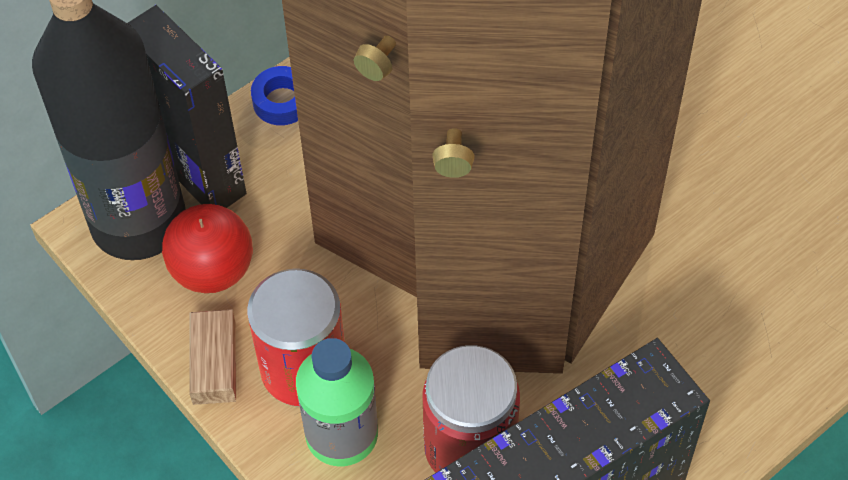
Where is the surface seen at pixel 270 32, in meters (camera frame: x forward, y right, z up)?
(2.065, -0.198, 0.268)

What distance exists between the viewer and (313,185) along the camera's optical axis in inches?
52.83

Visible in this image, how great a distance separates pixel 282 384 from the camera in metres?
1.311

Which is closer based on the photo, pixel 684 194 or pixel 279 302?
pixel 279 302

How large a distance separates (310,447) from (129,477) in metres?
1.023

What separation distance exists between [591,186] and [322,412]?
279mm

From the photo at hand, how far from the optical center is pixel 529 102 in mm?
1034

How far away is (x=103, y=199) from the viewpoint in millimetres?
1341

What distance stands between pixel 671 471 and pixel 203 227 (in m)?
0.438

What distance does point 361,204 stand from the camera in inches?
51.96

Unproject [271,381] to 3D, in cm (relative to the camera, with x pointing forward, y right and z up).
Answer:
(131.9, -12.6, -11.7)

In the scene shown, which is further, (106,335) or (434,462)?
(106,335)

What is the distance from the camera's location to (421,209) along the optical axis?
1148mm

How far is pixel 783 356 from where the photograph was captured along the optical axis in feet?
4.474

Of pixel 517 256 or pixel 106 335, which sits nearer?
pixel 517 256

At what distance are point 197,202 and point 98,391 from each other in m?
0.963

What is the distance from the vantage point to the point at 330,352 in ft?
3.991
